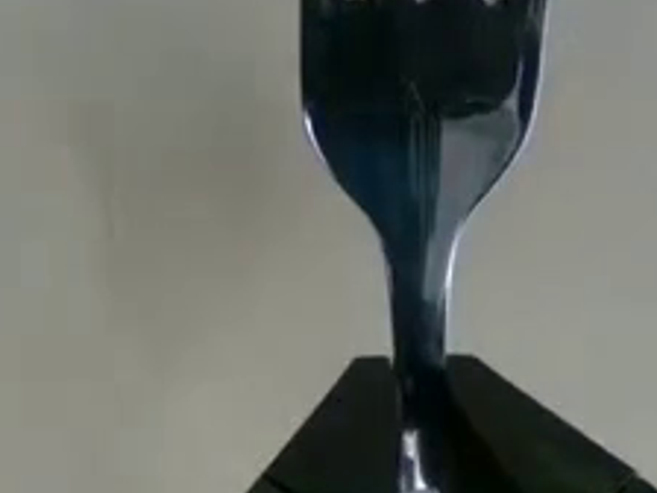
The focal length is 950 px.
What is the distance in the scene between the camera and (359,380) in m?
0.099

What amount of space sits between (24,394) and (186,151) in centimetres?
4.5

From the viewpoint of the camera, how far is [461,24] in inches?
3.89

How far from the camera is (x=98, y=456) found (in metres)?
0.147

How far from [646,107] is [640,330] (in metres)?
0.035

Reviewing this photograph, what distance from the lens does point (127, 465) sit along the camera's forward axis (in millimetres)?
148

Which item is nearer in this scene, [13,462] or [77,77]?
[77,77]

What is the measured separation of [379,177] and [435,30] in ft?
0.053

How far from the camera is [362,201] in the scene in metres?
0.103

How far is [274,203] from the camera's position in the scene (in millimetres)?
132

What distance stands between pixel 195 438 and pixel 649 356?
0.231 ft

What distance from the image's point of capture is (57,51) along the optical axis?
0.122 metres

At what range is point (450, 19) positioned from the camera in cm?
9.8

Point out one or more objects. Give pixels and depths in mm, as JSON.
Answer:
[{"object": "fork", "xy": [423, 110], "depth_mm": 100}]

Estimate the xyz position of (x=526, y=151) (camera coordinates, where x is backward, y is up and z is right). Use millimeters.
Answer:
(-131, 13, 27)

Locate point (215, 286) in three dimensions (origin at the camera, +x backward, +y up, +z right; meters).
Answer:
(-0.137, -0.006, -0.016)
